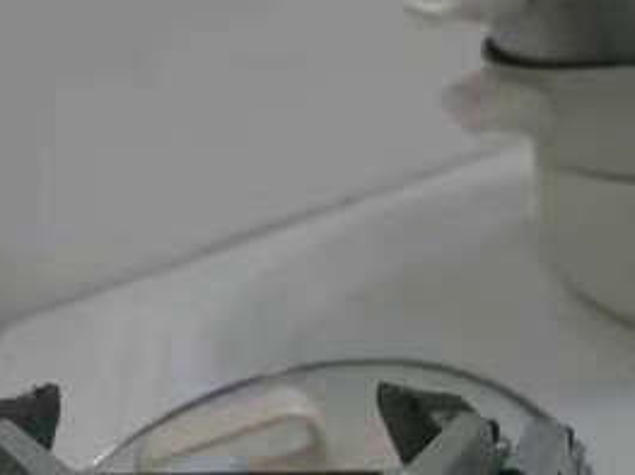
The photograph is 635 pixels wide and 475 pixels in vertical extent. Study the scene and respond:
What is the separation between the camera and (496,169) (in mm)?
720

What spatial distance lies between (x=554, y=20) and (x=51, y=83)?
1.511 feet

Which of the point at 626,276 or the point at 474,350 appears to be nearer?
the point at 626,276

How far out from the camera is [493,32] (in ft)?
1.472

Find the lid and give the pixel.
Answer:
[329, 425]

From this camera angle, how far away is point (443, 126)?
29.35 inches

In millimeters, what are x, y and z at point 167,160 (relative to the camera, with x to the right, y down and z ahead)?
(-140, -72, 723)

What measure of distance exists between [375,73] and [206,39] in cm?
15.4

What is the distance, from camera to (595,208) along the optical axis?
0.424m

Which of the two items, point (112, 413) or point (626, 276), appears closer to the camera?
point (626, 276)

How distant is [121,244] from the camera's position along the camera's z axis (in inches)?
29.31

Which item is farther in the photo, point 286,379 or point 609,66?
point 286,379

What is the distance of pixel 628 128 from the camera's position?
38.1 centimetres

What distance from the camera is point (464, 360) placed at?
0.464m

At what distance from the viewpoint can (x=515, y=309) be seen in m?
0.497

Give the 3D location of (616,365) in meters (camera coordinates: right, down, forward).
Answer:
(0.144, 0.062, 0.422)

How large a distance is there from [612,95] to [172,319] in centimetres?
38.1

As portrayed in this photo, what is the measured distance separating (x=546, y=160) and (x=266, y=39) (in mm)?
327
